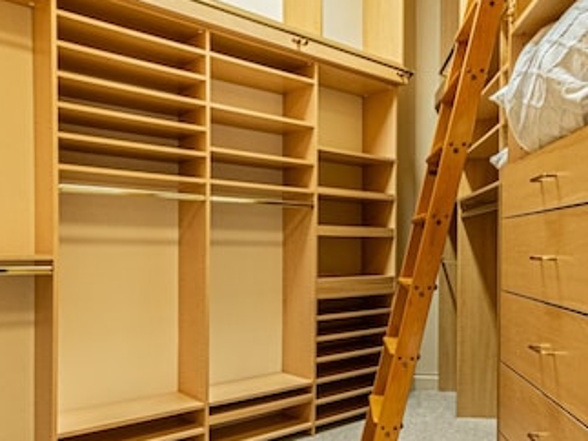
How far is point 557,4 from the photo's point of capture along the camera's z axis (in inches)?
54.6

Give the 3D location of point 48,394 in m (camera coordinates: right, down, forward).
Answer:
(-0.98, 0.70, 2.15)

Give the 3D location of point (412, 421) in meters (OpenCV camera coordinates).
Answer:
(0.71, 1.21, 3.14)

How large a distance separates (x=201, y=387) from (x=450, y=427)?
58.5 inches

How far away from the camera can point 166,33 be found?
2663 mm

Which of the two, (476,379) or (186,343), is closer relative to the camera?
(186,343)

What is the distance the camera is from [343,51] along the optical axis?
10.3 ft

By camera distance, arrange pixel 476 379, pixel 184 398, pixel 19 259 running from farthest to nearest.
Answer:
pixel 476 379 > pixel 184 398 > pixel 19 259

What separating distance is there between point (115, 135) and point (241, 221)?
81 cm

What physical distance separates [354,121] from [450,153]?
77.2 inches

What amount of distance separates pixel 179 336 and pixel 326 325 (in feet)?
3.26

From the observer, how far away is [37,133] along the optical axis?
231 cm

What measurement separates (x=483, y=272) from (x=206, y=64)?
1992mm

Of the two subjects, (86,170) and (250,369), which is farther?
(250,369)

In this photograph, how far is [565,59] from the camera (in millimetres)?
1066

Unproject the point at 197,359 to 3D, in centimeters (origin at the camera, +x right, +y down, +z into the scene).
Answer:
(-47, 69, 264)

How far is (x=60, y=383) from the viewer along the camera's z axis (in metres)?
2.43

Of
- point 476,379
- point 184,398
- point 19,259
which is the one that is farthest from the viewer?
point 476,379

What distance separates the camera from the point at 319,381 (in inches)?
119

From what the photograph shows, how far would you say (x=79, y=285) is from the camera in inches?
98.2

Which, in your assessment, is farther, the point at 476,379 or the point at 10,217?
the point at 476,379

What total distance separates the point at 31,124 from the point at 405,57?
8.38 ft

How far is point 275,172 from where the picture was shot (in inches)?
128
